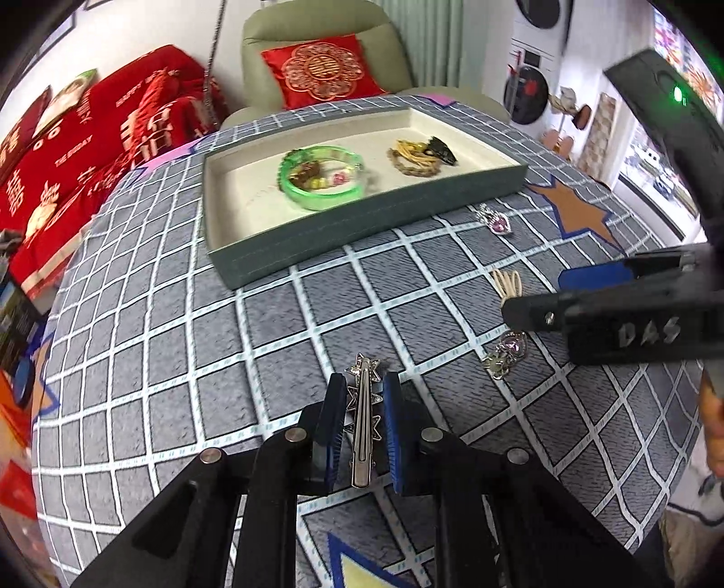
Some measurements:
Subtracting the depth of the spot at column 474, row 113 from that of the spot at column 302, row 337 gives -27.7 cm.
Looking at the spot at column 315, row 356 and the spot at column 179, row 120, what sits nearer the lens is the spot at column 315, row 356.
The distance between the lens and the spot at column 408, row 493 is 6.1 cm.
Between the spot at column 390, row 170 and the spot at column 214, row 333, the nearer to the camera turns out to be the spot at column 214, row 333.
